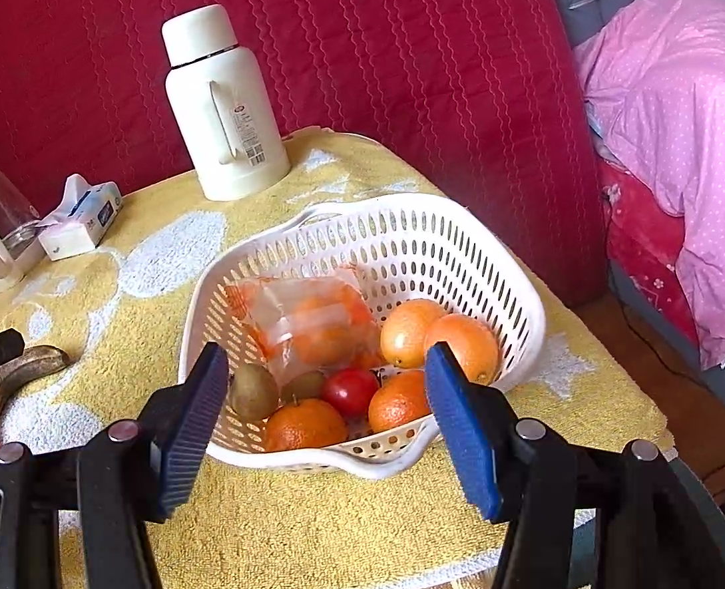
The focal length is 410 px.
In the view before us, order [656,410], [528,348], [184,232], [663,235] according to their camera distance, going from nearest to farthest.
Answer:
[528,348], [656,410], [184,232], [663,235]

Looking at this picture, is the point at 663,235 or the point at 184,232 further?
the point at 663,235

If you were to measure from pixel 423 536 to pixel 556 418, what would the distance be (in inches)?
3.70

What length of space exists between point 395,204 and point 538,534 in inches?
8.90

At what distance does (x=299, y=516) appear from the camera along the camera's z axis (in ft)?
0.595

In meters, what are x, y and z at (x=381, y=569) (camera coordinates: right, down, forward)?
(0.011, 0.122, 0.151)

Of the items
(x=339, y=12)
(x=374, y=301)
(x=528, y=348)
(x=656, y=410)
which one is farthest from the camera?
(x=339, y=12)

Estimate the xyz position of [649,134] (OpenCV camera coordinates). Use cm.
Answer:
(76.5, -38.4, 81.6)

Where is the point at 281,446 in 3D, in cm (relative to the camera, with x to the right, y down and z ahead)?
(-3.7, 7.4, 18.4)

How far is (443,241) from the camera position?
0.825 feet

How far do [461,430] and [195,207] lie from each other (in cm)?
49.0

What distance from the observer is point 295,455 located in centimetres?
13.5

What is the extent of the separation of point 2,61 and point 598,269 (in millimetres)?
1801

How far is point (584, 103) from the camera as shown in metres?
0.946

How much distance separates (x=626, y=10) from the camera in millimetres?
919

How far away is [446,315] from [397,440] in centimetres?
10.1

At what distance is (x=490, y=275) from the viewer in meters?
0.211

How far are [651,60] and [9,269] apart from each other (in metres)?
1.546

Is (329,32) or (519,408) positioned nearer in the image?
(519,408)

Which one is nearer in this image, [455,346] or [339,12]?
[455,346]

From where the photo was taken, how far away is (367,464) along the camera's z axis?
5.07 inches

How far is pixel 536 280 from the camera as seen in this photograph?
288 mm

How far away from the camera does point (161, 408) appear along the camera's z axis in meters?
0.086
